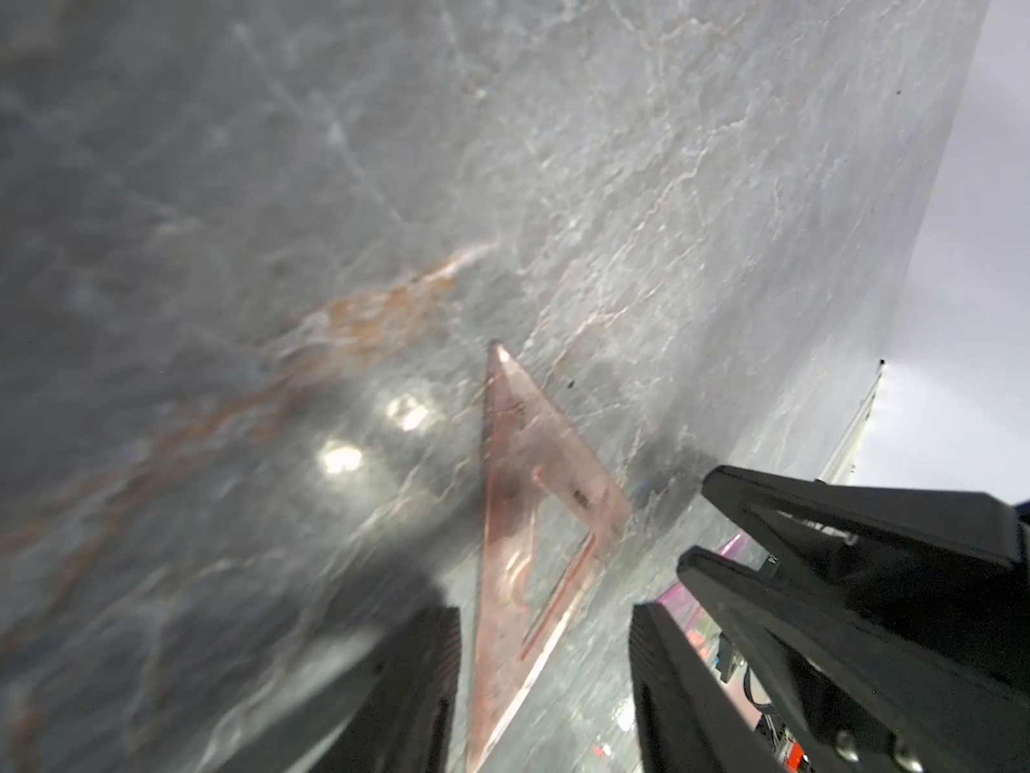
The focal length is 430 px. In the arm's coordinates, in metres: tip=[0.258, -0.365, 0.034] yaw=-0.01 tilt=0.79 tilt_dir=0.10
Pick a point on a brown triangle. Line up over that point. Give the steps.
Brown triangle: pixel (533, 481)
Spot straight below the gripper: (493, 588)
Offset right in the image ≈ 0.013 m
Offset up in the image ≈ 0.023 m
Image right, in the arm's axes = (cos(yaw), sin(yaw)) = (cos(-0.01), sin(-0.01)) = (1.000, -0.010)
Image up, in the arm's axes = (-sin(yaw), cos(yaw)) = (0.010, 1.000)
Move = offset right × image right + offset up × image up = 0.013 × (1.000, -0.010) + 0.023 × (0.010, 1.000) = (0.013, 0.023) m
Target = tip + move = (0.258, -0.365) + (0.013, 0.023) = (0.271, -0.342) m
Distance to move = √(0.013² + 0.023²) = 0.026 m
Lined up to begin with (within 0.02 m)? 0.026 ≥ 0.02, so no
